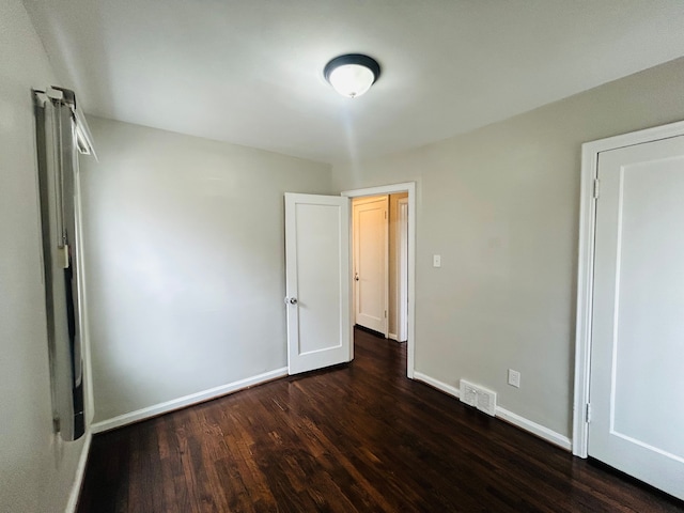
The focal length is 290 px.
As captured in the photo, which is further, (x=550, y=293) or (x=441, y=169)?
(x=441, y=169)

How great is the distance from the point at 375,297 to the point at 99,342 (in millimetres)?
3345

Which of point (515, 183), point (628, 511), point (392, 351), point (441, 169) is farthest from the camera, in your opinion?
point (392, 351)

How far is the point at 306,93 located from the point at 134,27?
0.89m

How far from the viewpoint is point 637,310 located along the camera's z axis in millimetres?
1714

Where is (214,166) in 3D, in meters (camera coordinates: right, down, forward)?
(-1.19, -0.84, 2.72)

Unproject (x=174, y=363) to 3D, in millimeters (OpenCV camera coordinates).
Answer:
(-1478, 949, 2576)

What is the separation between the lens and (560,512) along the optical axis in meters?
1.56

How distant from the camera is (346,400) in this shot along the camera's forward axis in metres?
2.70

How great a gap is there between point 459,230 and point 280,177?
191cm

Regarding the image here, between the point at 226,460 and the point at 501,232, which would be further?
the point at 501,232

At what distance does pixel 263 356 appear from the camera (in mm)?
3086

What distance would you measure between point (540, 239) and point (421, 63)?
4.84 ft

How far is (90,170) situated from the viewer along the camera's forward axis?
215 centimetres

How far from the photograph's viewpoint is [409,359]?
310 centimetres

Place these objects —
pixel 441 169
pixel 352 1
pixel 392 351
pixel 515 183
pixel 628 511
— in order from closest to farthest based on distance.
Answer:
pixel 352 1 < pixel 628 511 < pixel 515 183 < pixel 441 169 < pixel 392 351

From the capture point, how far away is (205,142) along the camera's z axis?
105 inches

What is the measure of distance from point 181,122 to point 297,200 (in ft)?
4.08

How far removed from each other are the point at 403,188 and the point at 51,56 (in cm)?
264

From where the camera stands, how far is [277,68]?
159cm

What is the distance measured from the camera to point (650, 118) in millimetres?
1635

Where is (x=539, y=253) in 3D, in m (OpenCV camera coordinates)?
(1.44, -0.02, 2.13)
